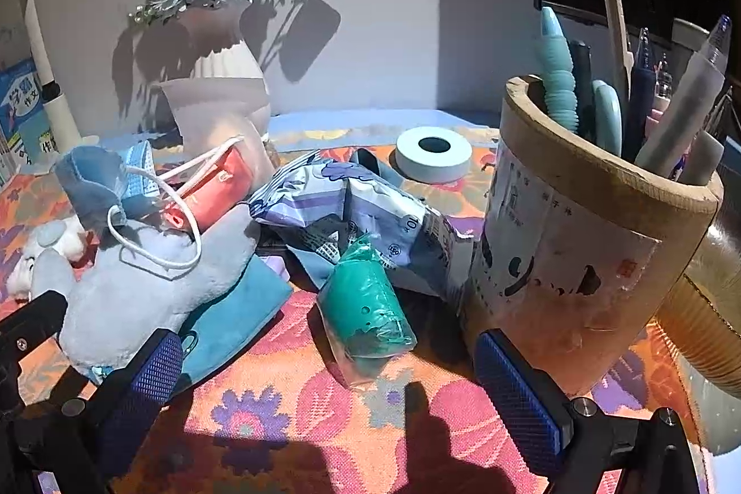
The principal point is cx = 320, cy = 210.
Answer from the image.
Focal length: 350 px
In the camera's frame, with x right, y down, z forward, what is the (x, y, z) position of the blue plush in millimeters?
-83, 22, 153
